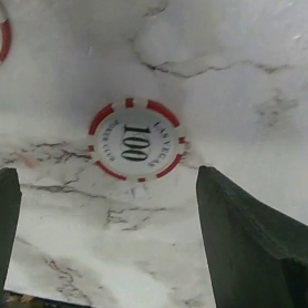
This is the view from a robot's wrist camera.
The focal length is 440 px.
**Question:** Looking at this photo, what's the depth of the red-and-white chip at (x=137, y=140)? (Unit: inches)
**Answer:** ~7.2 inches

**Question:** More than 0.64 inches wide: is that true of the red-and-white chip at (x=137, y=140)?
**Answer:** yes

